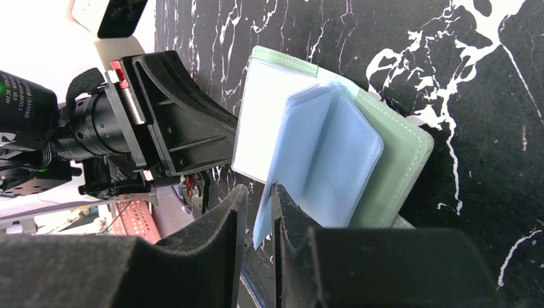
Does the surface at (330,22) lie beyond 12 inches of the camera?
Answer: no
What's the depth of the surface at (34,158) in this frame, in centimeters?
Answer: 25.0 centimeters
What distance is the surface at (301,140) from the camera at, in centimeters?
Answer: 15.0 centimeters
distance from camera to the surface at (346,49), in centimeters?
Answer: 17.1 centimeters
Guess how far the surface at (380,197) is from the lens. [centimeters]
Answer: 14.5 centimeters
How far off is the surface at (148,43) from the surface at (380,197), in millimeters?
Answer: 645 millimeters
